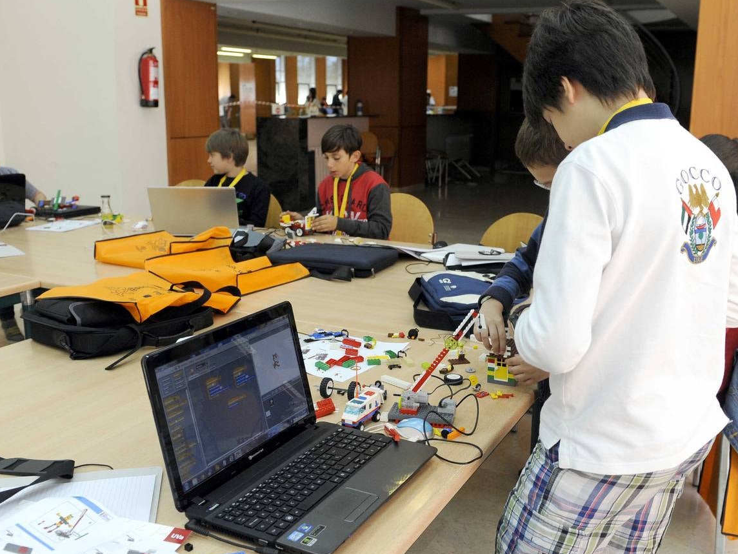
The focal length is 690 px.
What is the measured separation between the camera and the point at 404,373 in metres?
1.82

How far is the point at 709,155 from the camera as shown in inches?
44.1

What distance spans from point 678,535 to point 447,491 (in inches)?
59.2

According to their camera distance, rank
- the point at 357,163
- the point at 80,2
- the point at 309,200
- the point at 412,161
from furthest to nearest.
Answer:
the point at 412,161
the point at 309,200
the point at 80,2
the point at 357,163

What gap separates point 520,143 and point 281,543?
4.23ft

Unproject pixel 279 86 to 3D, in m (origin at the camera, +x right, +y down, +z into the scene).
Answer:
(-2.36, -5.02, 18.24)

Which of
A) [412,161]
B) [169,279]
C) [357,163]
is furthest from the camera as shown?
[412,161]

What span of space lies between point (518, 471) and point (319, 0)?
24.7 feet

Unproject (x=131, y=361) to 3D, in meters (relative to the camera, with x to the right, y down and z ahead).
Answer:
(-0.66, 0.24, 1.94)

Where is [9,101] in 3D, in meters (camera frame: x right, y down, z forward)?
(-3.38, -1.65, 6.53)

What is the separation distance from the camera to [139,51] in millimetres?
6357

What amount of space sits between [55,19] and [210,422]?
614 cm

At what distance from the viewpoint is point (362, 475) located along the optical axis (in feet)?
4.17

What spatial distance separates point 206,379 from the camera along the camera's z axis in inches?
48.2

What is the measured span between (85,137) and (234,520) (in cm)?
601

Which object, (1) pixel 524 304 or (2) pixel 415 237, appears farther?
(2) pixel 415 237

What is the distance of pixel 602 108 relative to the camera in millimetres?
1119

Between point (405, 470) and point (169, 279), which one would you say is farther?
point (169, 279)

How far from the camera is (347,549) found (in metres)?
1.09

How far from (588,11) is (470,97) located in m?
14.3

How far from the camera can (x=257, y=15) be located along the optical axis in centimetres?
841

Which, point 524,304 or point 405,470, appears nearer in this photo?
point 405,470

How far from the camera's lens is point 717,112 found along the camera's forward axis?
16.1 feet
